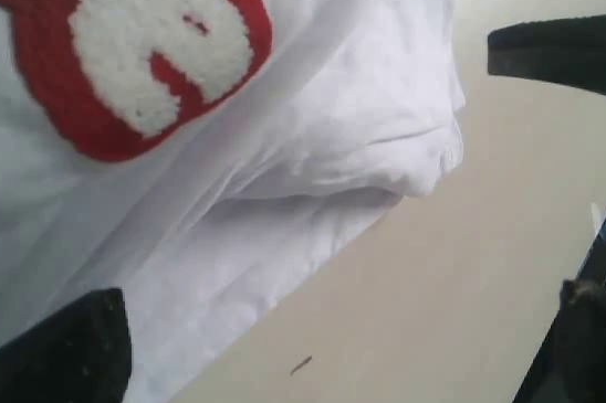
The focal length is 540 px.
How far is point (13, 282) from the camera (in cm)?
12.4
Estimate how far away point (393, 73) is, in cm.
24.1
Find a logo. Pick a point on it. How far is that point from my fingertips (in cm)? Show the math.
Where the fingertips would meet: pixel (344, 324), depth ≈ 12.0 cm
Logo: pixel (128, 38), depth ≈ 13.3 cm
Ahead = object depth - fingertip depth = 13.3 - 12.0 = 1.3 cm
Right of the fingertips ≈ -5.2 cm
Down from the fingertips ≈ -6.6 cm
Distance = √(ahead² + right² + down²) = √(1.3² + (-5.2)² + (-6.6)²) = 8.5 cm
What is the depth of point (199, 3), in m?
0.15
